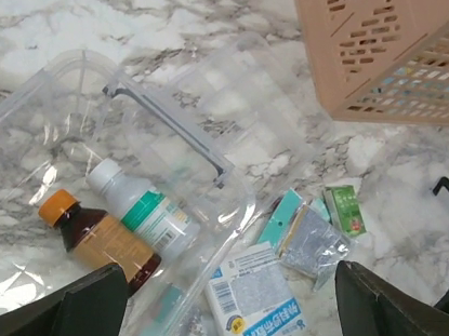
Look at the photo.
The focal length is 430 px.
Operator: If you're looking at the orange cap at 55,206 in the image and want to look at the white bottle at 144,210 next, which way do you shift your gaze, left or right?
Robot: right
Operator: To nest the white bottle at 144,210 onto the orange cap at 55,206, which horizontal direction must the white bottle at 144,210 move as the camera sees it: left or right?
Robot: left
